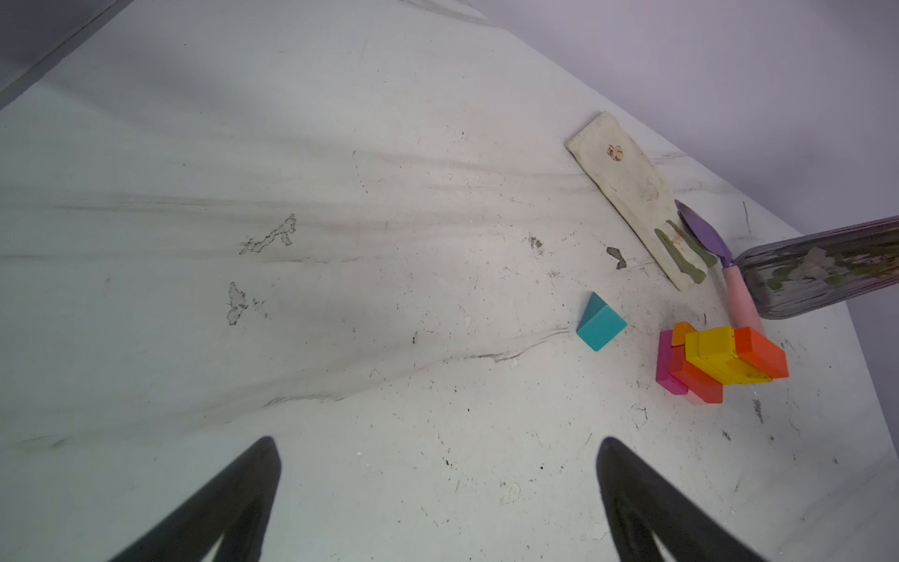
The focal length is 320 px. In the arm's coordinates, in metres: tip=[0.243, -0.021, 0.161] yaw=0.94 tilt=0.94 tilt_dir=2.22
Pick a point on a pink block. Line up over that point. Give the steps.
Pink block: pixel (672, 385)
Where the gripper would land: (359, 442)
Offset right in the picture: about 0.322 m
Offset up in the picture: about 0.044 m
Picture right, in the arm's axes = (cos(yaw), sin(yaw)) = (cos(0.94), sin(0.94)) = (0.590, 0.808)
Picture up, in the arm's axes = (-sin(yaw), cos(yaw)) = (-0.808, 0.590)
Move = offset right * picture right + offset up * picture up = 0.322 * (0.590, 0.808) + 0.044 * (-0.808, 0.590) = (0.154, 0.286) m
Goal = tip + move = (0.243, -0.021) + (0.154, 0.286) = (0.397, 0.265) m
Length of the move = sqrt(0.154^2 + 0.286^2) = 0.325 m
Lined up before moving (within 0.02 m)? 0.325 >= 0.02, so no
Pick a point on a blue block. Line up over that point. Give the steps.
Blue block: pixel (600, 324)
Where the gripper would land: (359, 442)
Offset right in the picture: about 0.227 m
Offset up in the picture: about 0.095 m
Picture right, in the arm's axes = (cos(yaw), sin(yaw)) = (cos(0.94), sin(0.94)) = (0.590, 0.808)
Picture up, in the arm's axes = (-sin(yaw), cos(yaw)) = (-0.808, 0.590)
Move = offset right * picture right + offset up * picture up = 0.227 * (0.590, 0.808) + 0.095 * (-0.808, 0.590) = (0.057, 0.239) m
Goal = tip + move = (0.243, -0.021) + (0.057, 0.239) = (0.300, 0.218) m
Length of the move = sqrt(0.057^2 + 0.239^2) = 0.246 m
Lined up before moving (within 0.02 m)? 0.246 >= 0.02, so no
